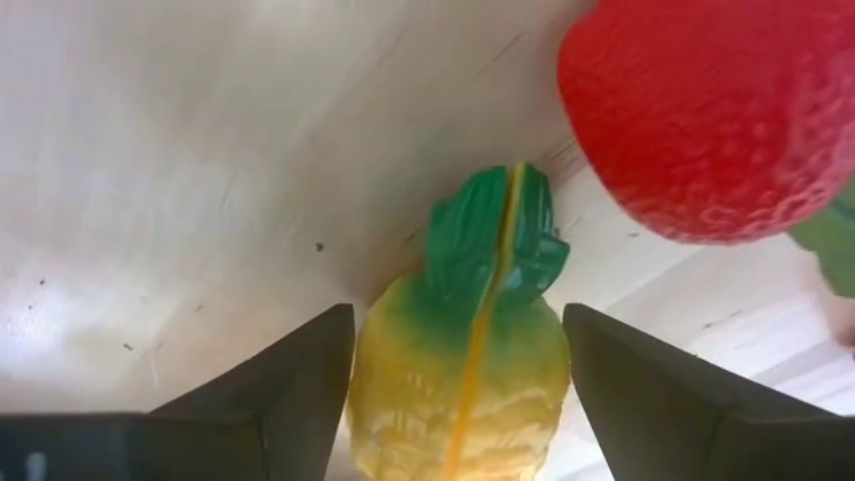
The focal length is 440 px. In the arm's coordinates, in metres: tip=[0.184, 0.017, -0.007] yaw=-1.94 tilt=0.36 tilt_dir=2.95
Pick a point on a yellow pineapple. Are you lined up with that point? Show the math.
Yellow pineapple: at (458, 350)
Spot straight below the gripper: (465, 317)
Gap right in the picture ≈ -0.004 m
Gap up in the picture ≈ 0.011 m, after correcting for the viewing angle (in raw pixels, the point is below the landing spot)
Picture right, in the arm's axes = (cos(yaw), sin(yaw)) = (cos(-1.94), sin(-1.94)) = (-0.361, -0.933)
Picture up, in the arm's axes = (-sin(yaw), cos(yaw)) = (0.933, -0.361)
Move = gap right × picture right + gap up × picture up = -0.004 × (-0.361, -0.933) + 0.011 × (0.933, -0.361) = (0.012, 0.000) m
Goal = tip + move = (0.184, 0.017) + (0.012, 0.000) = (0.196, 0.017) m
Length of the move = √(0.012² + 0.000²) = 0.012 m
Lined up (within 0.02 m)? 0.012 < 0.02, so yes
